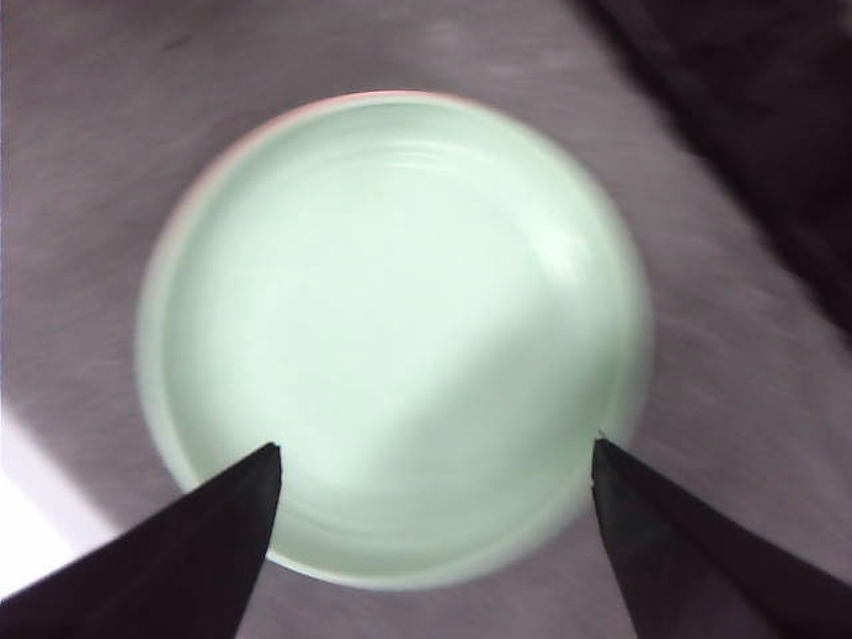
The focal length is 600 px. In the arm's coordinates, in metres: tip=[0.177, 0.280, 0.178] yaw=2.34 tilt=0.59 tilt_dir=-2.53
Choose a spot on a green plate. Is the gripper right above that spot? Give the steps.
Green plate: at (394, 292)
Going straight down, the gripper lands at: (399, 452)
Gap right in the image ≈ -0.005 m
Gap up in the image ≈ 0.073 m
Image right, in the arm's axes = (cos(yaw), sin(yaw)) = (cos(2.34), sin(2.34)) = (-0.696, 0.718)
Image up, in the arm's axes = (-sin(yaw), cos(yaw)) = (-0.718, -0.696)
Move = gap right × image right + gap up × image up = -0.005 × (-0.696, 0.718) + 0.073 × (-0.718, -0.696) = (-0.049, -0.054) m
Goal = tip + move = (0.177, 0.280) + (-0.049, -0.054) = (0.128, 0.226) m
Length of the move = √((-0.049)² + (-0.054)²) = 0.073 m
Lined up (within 0.02 m)? 0.073 ≥ 0.02, so no
